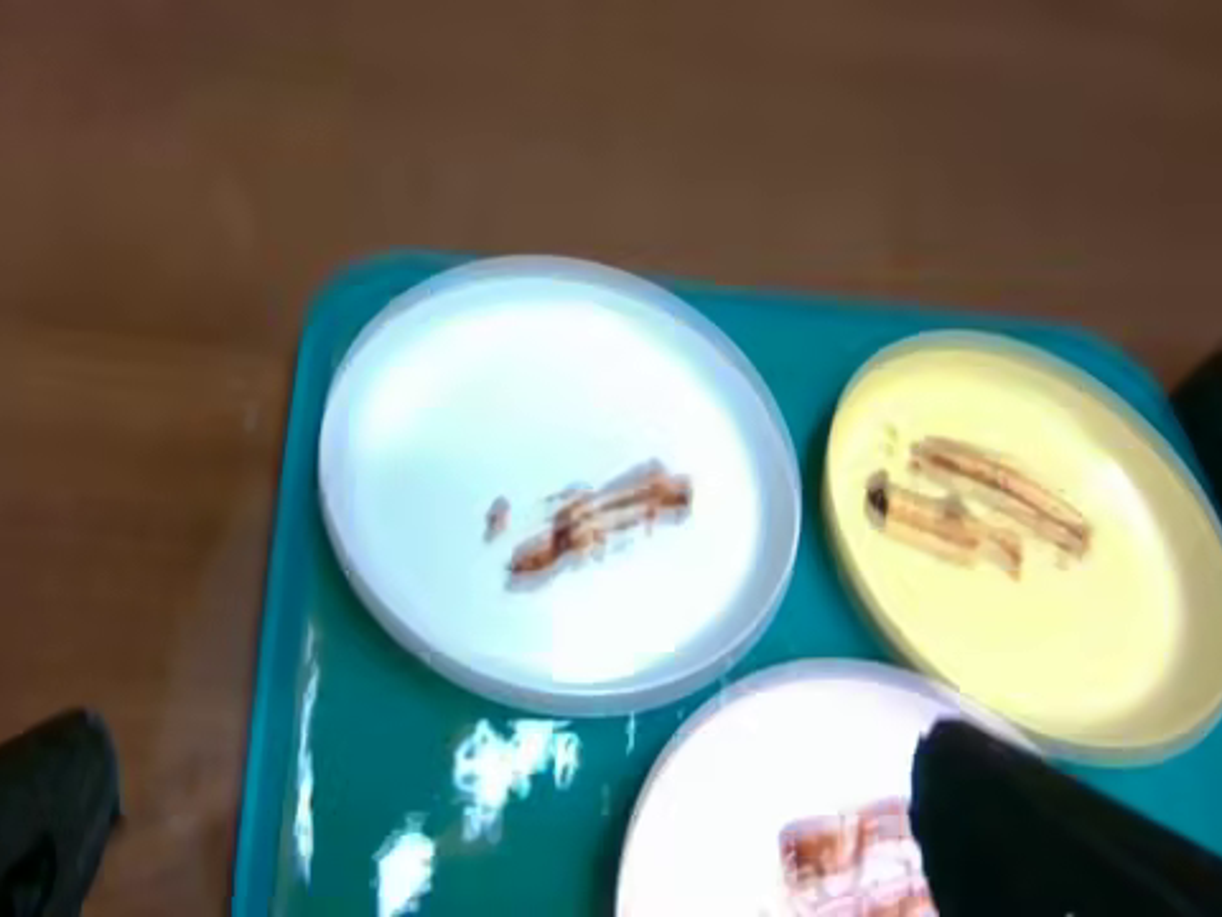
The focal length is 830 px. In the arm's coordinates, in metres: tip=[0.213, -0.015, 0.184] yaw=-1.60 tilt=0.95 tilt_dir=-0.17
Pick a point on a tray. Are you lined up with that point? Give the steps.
Tray: at (423, 790)
Going straight down, the gripper lands at: (393, 839)
Offset right in the picture ≈ 0.009 m
Offset up in the picture ≈ 0.015 m
Picture right, in the arm's axes = (cos(yaw), sin(yaw)) = (cos(-1.60), sin(-1.60)) = (-0.029, -1.000)
Picture up, in the arm's axes = (-sin(yaw), cos(yaw)) = (1.000, -0.029)
Move = offset right × picture right + offset up × picture up = 0.009 × (-0.029, -1.000) + 0.015 × (1.000, -0.029) = (0.015, -0.009) m
Goal = tip + move = (0.213, -0.015) + (0.015, -0.009) = (0.228, -0.024) m
Distance to move = √(0.015² + (-0.009)²) = 0.017 m
Lined up (within 0.02 m)? 0.017 < 0.02, so yes
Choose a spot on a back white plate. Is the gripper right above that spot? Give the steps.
Back white plate: at (558, 472)
Going straight down, the gripper lands at: (393, 839)
Offset right in the picture ≈ 0.056 m
Offset up in the picture ≈ 0.135 m
Picture right, in the arm's axes = (cos(yaw), sin(yaw)) = (cos(-1.60), sin(-1.60)) = (-0.029, -1.000)
Picture up, in the arm's axes = (-sin(yaw), cos(yaw)) = (1.000, -0.029)
Move = offset right × picture right + offset up × picture up = 0.056 × (-0.029, -1.000) + 0.135 × (1.000, -0.029) = (0.133, -0.060) m
Goal = tip + move = (0.213, -0.015) + (0.133, -0.060) = (0.346, -0.075) m
Distance to move = √(0.133² + (-0.060)²) = 0.146 m
Lined up (within 0.02 m)? 0.146 ≥ 0.02, so no
